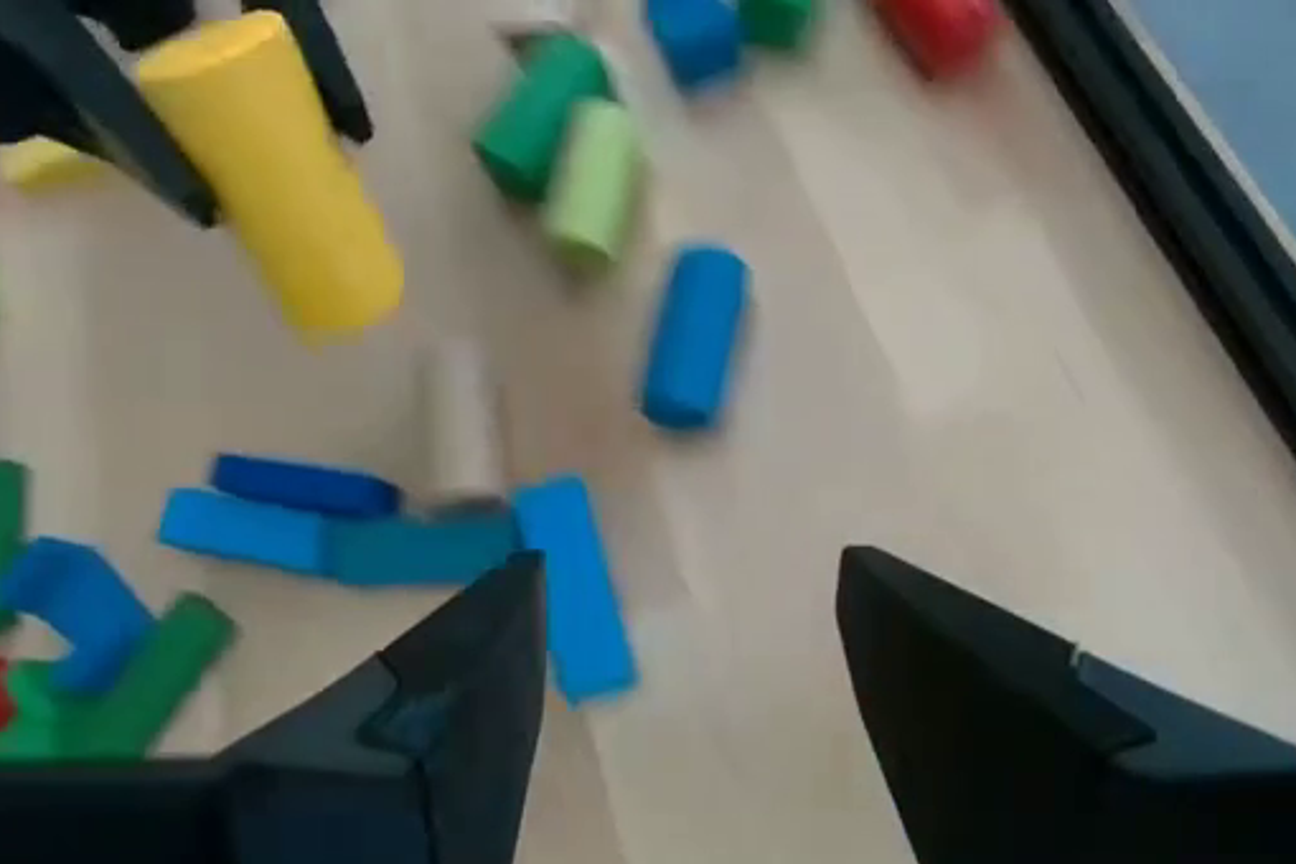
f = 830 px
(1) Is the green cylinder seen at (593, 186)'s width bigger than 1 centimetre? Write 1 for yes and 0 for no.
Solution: 1
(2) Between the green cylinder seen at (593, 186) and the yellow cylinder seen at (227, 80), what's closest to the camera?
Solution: The yellow cylinder.
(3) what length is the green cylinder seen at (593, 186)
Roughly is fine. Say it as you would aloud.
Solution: Seven centimetres.
